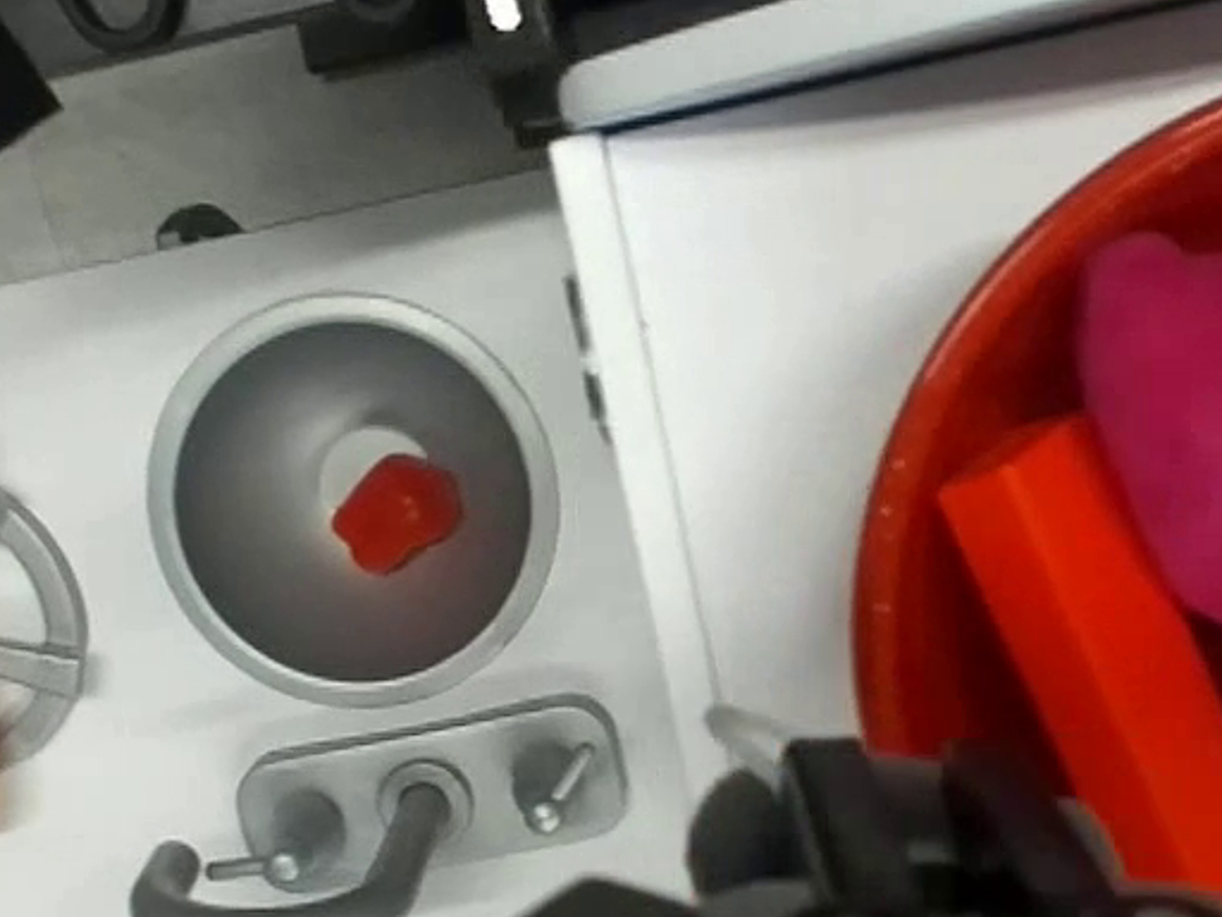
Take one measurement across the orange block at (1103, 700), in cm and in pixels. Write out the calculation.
True size ≈ 2.6 cm
Edge pixels: (1047, 727), (1198, 656)
Size in the image = √((1198 - 1047)² + (727 - 656)²) = 167 px
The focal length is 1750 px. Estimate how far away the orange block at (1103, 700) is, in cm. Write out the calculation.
Depth = focal length × true size / size in the image = 1750 × 2.6 / 167 = 27.2 cm
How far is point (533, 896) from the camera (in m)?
0.693
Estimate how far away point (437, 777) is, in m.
0.684
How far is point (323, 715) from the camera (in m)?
0.708
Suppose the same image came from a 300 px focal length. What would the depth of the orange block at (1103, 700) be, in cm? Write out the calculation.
Depth = focal length × true size / size in the image = 300 × 2.6 / 167 = 4.7 cm
